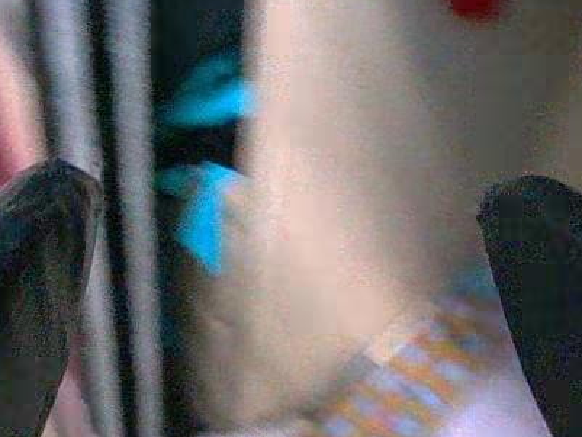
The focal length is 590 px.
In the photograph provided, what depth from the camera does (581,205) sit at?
0.277ft

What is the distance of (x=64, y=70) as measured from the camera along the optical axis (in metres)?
0.286

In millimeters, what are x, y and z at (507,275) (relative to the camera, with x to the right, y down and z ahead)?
(34, 9, 97)

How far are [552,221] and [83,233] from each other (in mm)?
68

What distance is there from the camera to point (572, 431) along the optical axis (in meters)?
0.082

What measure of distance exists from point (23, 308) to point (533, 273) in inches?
2.73

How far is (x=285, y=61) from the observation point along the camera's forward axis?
1.415 ft

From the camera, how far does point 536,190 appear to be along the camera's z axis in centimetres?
9.0

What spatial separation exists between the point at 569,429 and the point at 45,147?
304 mm

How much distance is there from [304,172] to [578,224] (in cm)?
42.8

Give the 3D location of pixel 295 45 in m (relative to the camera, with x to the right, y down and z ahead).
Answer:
(0.003, -0.128, 0.428)

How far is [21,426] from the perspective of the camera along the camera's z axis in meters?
0.073

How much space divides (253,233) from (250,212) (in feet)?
0.077

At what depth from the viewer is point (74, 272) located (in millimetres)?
88

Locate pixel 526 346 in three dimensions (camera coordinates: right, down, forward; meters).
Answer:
(0.035, 0.019, 0.093)

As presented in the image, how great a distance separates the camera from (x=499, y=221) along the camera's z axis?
9.9 cm

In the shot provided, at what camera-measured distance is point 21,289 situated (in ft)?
0.223

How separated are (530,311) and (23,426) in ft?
0.234
